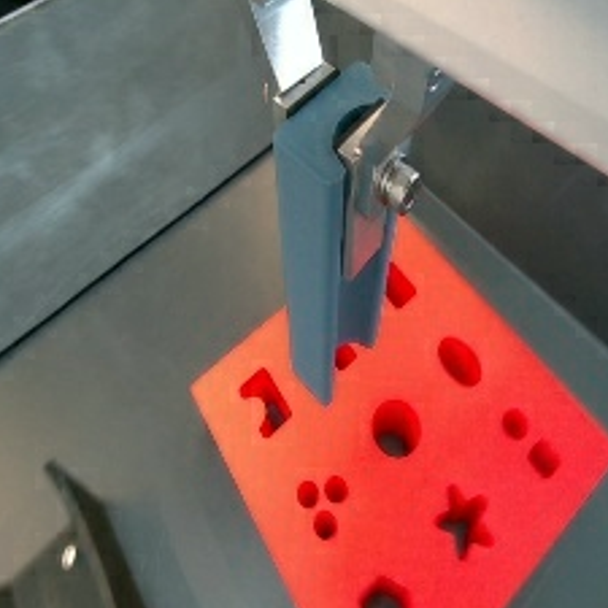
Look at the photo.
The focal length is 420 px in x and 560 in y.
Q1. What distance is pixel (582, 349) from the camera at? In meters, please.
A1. 0.382 m

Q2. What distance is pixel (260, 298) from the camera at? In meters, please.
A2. 0.435 m

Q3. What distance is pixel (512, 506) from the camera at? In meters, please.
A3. 0.281 m

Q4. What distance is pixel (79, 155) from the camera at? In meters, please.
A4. 0.446 m

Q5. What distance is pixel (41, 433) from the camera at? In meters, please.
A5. 0.387 m

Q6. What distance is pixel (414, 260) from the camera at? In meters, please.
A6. 0.378 m

